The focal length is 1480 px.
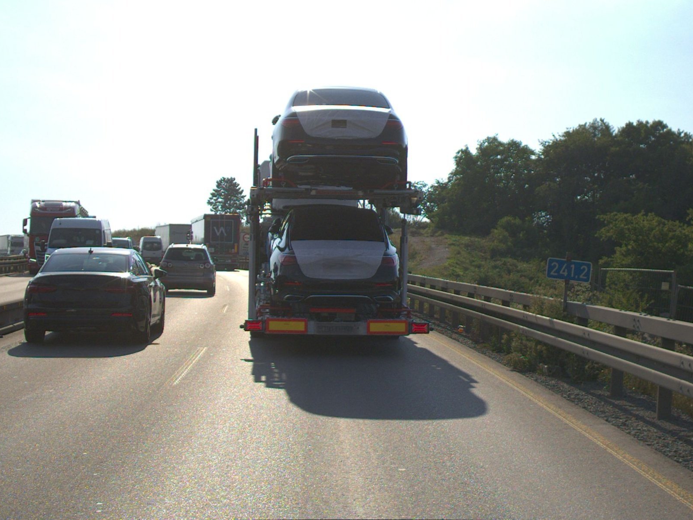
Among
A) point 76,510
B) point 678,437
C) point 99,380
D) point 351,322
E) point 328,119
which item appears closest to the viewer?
point 76,510

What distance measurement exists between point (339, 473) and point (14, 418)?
13.2 ft

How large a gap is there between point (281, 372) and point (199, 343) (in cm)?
478

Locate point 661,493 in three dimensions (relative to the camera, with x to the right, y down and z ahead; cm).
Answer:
(196, 144, 924)

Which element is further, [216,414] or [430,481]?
[216,414]

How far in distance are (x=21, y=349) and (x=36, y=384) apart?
4.96 meters

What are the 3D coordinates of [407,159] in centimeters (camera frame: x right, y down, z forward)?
(82, -133, 1982)

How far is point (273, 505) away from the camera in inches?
340

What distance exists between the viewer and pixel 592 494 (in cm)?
920

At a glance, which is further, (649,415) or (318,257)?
(318,257)

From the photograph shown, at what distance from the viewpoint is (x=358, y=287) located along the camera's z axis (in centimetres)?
1964

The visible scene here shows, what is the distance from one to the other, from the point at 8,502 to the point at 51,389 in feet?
22.3

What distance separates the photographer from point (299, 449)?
1116cm

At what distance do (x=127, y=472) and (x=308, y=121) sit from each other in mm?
10470

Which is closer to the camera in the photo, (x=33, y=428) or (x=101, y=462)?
(x=101, y=462)

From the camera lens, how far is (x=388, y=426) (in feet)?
41.6

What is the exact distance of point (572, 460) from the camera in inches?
421

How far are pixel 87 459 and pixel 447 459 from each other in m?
2.56

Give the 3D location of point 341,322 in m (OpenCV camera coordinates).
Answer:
(-0.07, 0.90, 21.73)

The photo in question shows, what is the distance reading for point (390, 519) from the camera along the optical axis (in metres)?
8.30

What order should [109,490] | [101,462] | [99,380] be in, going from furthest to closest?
[99,380], [101,462], [109,490]

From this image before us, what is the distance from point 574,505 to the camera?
8.85 m

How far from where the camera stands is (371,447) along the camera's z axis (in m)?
11.4
